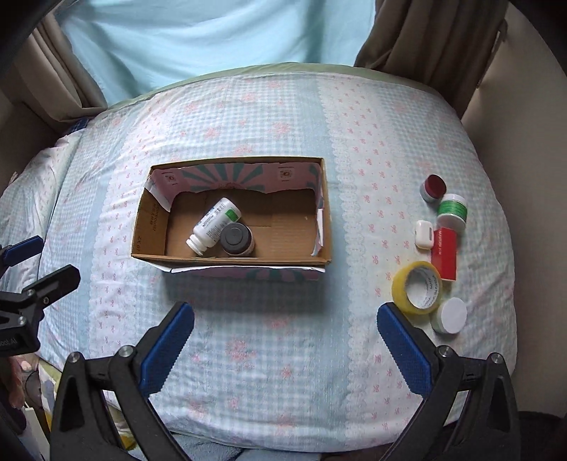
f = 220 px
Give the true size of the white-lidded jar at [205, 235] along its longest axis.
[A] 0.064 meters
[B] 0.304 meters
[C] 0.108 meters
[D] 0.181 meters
C
